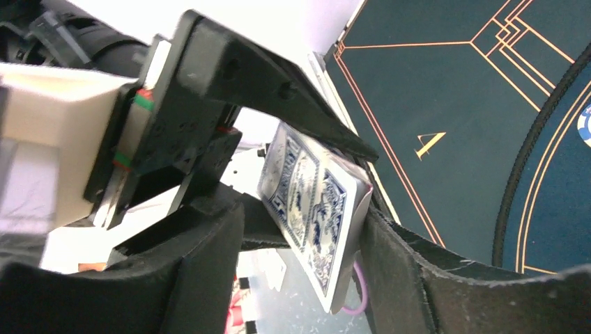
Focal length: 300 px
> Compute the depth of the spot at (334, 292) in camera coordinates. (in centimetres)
13.0 cm
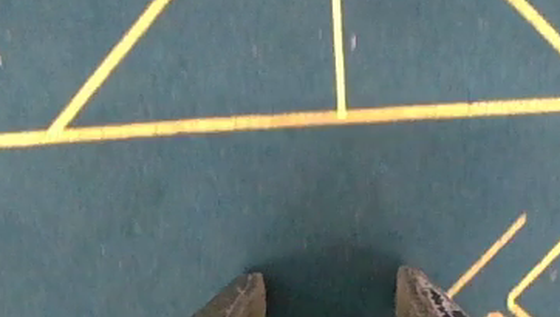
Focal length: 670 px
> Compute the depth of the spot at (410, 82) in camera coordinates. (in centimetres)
14.0 cm
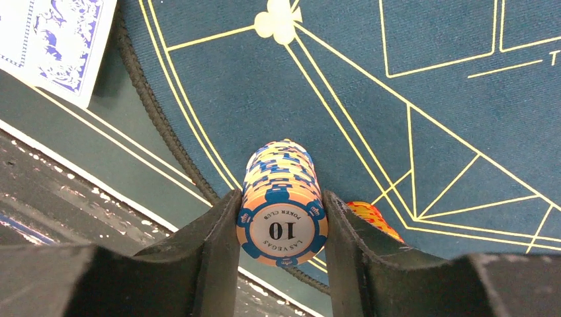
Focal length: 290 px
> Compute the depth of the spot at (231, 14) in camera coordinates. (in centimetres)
15.2 cm
